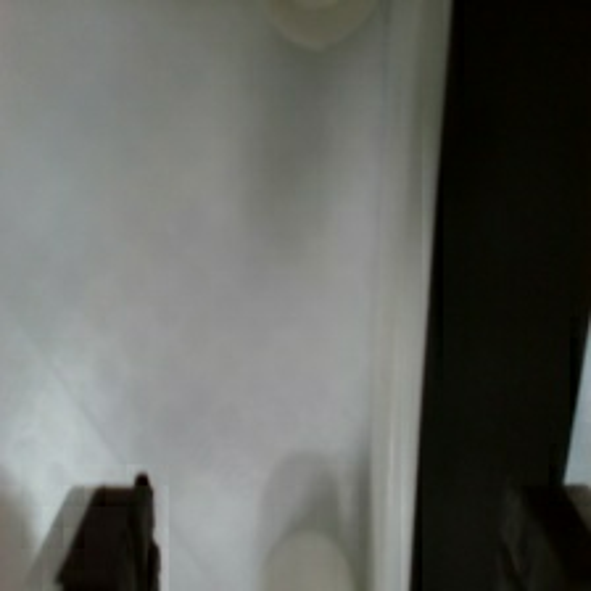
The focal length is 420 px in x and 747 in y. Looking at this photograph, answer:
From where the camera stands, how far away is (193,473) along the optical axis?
13.7 cm

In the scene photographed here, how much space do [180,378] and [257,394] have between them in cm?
2.4

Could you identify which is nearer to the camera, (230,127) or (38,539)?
(230,127)

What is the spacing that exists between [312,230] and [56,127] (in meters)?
0.073

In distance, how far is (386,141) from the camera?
4.66 inches

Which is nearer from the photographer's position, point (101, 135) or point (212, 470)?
point (101, 135)

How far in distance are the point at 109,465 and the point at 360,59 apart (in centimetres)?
10.6

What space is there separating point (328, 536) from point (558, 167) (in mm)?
96

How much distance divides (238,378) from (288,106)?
0.163ft

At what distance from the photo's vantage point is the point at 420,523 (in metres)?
0.143

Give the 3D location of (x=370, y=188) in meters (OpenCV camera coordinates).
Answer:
(0.021, -0.017, 0.121)

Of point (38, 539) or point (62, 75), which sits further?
point (38, 539)

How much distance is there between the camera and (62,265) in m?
0.123

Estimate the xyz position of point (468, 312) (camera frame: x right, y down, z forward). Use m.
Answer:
(0.052, 0.004, 0.129)

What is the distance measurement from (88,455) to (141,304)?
0.116 feet

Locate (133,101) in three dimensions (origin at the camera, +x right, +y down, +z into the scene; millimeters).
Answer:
(-46, -29, 115)

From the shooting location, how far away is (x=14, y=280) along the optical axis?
124mm

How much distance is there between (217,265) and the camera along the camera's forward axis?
0.407ft

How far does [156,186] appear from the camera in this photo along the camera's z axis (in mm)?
119

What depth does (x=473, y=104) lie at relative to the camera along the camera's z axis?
0.117 m

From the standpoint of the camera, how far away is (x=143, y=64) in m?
0.113
